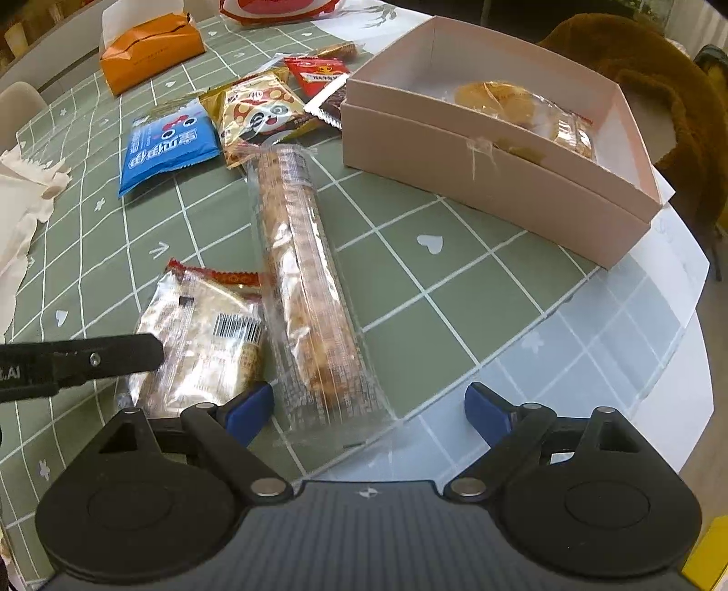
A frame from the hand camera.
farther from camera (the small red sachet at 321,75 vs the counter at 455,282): the small red sachet
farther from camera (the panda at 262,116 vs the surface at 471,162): the panda at 262,116
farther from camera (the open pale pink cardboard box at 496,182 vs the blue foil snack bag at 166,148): the blue foil snack bag
